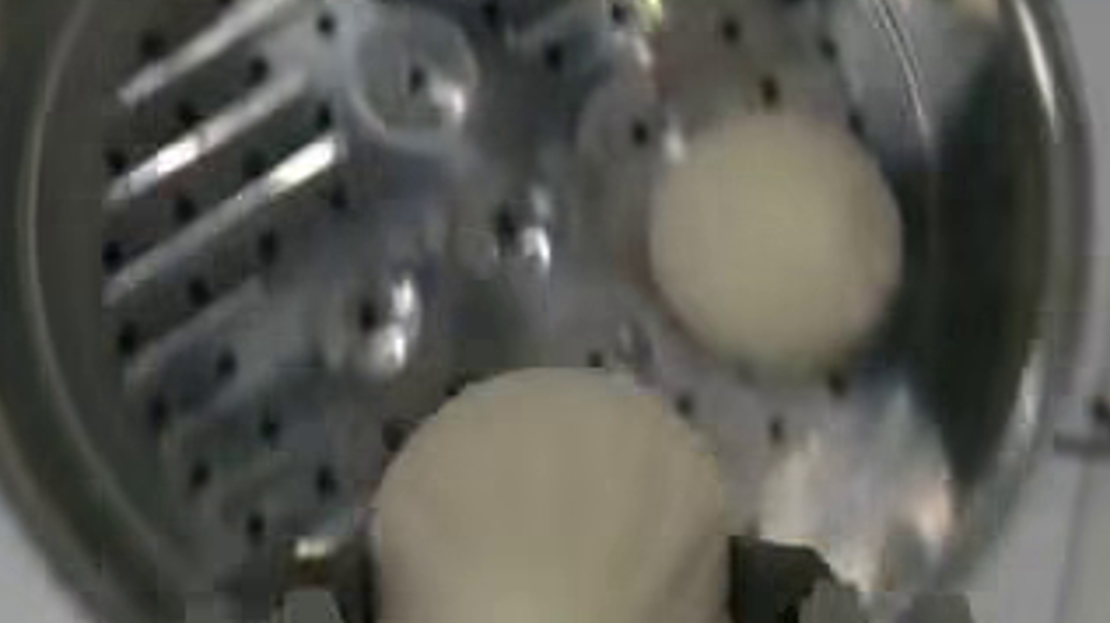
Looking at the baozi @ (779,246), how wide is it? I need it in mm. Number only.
71
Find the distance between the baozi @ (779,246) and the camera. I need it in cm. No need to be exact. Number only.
31
